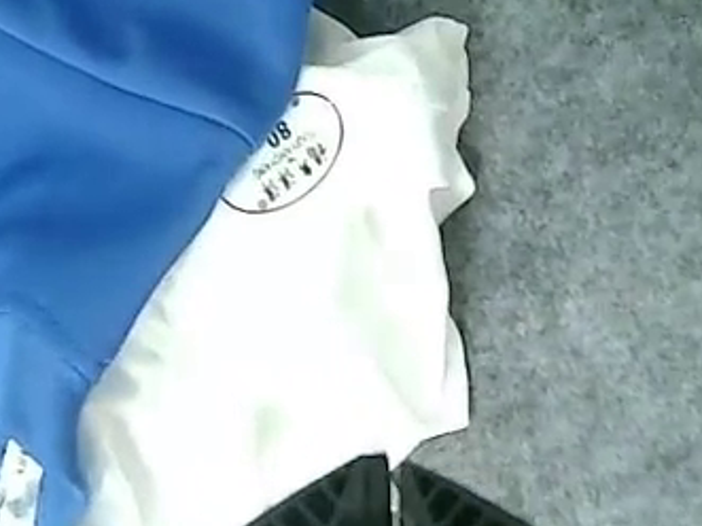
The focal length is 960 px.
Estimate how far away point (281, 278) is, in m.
0.209
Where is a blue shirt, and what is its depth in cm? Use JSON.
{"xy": [18, 107], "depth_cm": 20.3}
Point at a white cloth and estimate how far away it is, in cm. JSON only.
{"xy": [295, 348], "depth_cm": 21.1}
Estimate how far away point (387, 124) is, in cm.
20.3
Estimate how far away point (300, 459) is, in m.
0.214
